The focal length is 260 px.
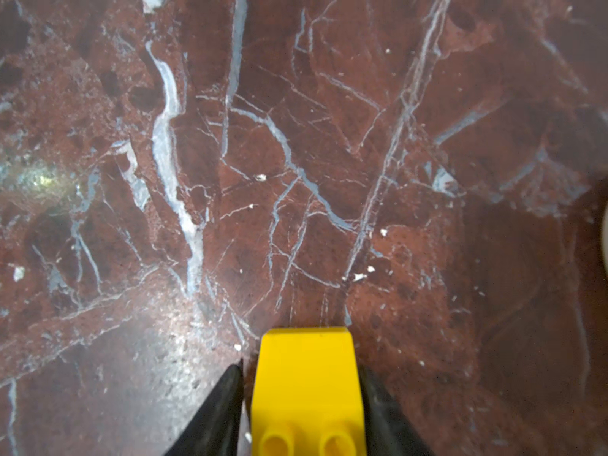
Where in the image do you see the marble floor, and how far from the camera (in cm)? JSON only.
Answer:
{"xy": [296, 158], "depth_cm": 11.8}

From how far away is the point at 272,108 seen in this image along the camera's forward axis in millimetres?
123

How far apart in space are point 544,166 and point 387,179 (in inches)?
2.54

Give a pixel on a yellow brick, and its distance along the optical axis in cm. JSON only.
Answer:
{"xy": [305, 387], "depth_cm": 7.6}

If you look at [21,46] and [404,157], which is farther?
[21,46]

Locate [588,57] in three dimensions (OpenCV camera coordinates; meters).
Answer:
(0.126, -0.071, 0.119)

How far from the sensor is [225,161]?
0.119 metres

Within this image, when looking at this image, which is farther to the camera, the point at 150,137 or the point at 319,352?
the point at 150,137

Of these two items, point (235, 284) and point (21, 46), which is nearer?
point (235, 284)

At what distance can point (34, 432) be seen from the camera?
10.1 centimetres

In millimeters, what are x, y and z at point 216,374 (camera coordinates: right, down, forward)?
(-36, 55, 102)

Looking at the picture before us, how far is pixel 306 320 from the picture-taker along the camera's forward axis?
0.104m

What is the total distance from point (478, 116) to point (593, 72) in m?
0.053

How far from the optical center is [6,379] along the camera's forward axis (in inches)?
4.16

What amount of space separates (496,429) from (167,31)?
0.222 metres

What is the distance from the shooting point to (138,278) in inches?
4.37

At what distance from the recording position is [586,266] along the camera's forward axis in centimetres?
10.3

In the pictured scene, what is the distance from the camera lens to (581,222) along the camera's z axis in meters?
0.106

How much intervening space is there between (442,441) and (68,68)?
0.238 metres
